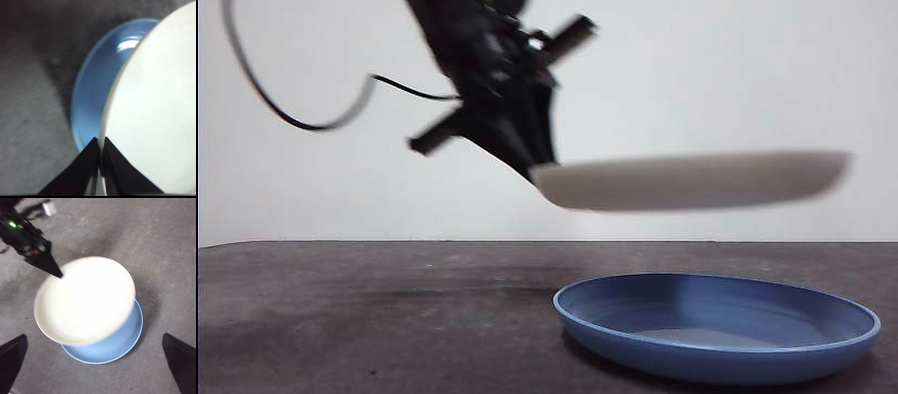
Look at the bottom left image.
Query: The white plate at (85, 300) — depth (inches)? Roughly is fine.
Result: about 15in
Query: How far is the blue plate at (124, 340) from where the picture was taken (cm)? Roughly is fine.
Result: about 41cm
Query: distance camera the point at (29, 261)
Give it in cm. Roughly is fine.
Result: about 36cm
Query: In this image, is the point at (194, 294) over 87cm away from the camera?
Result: no
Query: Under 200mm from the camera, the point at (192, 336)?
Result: no
